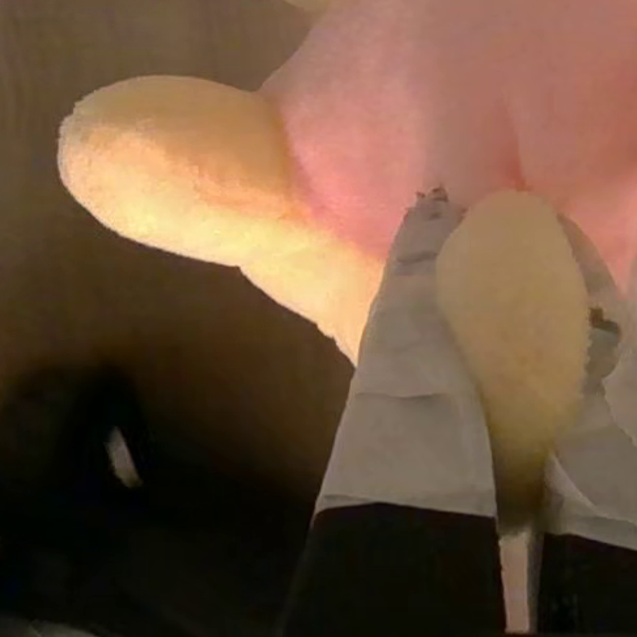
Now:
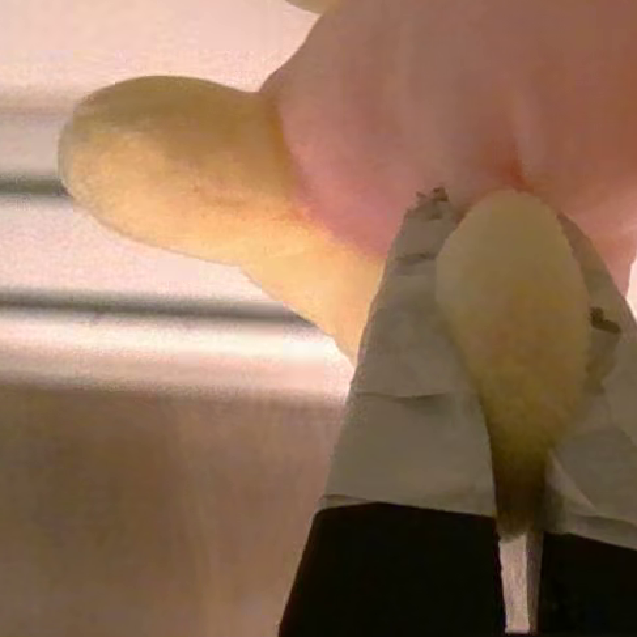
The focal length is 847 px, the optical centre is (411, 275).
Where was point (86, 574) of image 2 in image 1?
[231, 2]
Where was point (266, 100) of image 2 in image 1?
moved
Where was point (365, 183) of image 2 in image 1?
moved
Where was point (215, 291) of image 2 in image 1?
out of view
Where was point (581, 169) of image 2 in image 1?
moved
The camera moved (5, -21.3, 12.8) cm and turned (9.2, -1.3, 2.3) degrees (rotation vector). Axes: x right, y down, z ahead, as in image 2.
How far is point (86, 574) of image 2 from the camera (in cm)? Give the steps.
Same point in image 1: (231, 2)
Lens distortion: small
Without the rotation = (231, 2) rotated by (-9.2, 1.3, -2.3) degrees = (250, 153)
Parallax in y = 153 - 574 = -421 px
Pixels from centre = 153 - 275 = -122 px
Depth = (focal length × move down - pixels from centre × move ahead) / parallax = (847 × (-21.3) - (-122) × 12.8) / (-421) = (-18041.1 - (-1561.6)) / (-421) = -16479.5 / (-421) = 39.1 cm
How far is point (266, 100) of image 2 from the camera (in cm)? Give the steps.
Same point in image 1: it moved, so can't triangulate
Depth ≈ 14.5 cm
